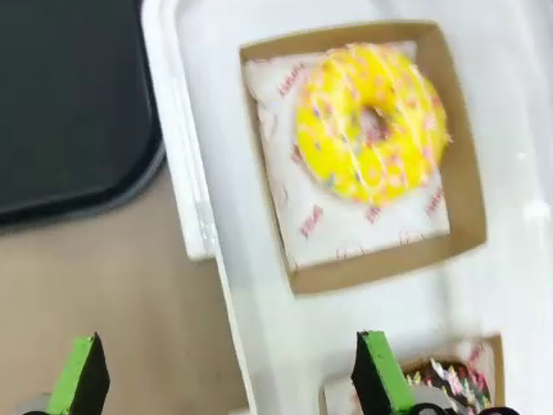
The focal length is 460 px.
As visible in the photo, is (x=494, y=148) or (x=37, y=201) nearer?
(x=37, y=201)

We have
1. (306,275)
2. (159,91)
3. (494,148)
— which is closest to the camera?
(159,91)

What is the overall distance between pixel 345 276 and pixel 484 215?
9.5cm

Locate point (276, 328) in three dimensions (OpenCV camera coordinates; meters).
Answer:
(0.000, 0.075, 0.284)

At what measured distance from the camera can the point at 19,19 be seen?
0.261m

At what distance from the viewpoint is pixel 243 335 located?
10.95 inches

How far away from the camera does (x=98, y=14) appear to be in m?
0.268

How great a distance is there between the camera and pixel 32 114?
0.264 m

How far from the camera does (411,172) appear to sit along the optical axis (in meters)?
0.261

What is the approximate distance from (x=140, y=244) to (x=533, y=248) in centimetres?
28.1

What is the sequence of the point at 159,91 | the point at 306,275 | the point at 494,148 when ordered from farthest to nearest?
the point at 494,148, the point at 306,275, the point at 159,91

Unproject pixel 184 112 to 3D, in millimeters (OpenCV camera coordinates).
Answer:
(-52, -54, 255)

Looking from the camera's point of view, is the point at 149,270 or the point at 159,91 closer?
the point at 159,91

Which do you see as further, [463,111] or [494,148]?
[494,148]

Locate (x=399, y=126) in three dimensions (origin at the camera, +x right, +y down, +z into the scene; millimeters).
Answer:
(72, -47, 260)

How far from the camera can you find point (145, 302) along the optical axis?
10.92 inches

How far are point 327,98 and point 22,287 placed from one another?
0.731 feet

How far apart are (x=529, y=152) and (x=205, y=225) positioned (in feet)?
0.797

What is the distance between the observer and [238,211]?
0.278 metres

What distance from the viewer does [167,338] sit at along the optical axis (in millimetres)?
280

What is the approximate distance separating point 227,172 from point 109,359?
142mm

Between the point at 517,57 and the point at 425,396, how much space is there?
303mm

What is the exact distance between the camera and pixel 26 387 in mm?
266
